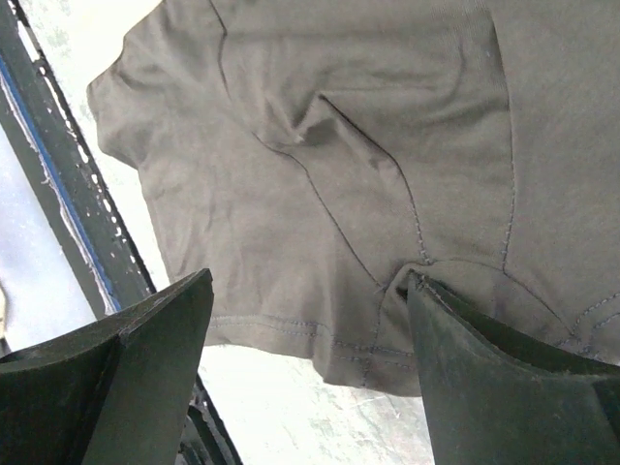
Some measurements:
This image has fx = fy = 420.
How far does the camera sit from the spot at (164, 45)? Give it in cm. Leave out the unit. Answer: 20.4
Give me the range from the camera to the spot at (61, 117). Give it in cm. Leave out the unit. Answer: 31.1
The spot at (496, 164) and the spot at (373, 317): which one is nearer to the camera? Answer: spot at (496, 164)
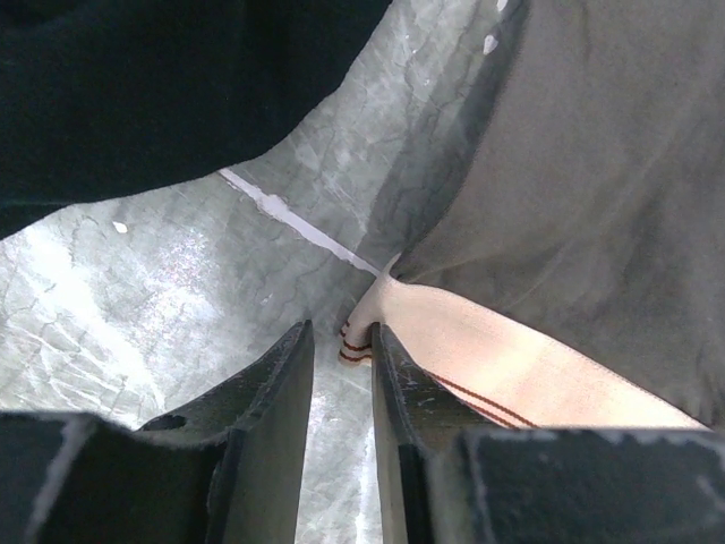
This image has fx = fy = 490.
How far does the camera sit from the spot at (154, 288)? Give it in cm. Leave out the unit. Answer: 13.9
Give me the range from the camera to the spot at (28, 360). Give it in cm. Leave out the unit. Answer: 14.1
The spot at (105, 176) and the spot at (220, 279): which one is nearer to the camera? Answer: spot at (105, 176)
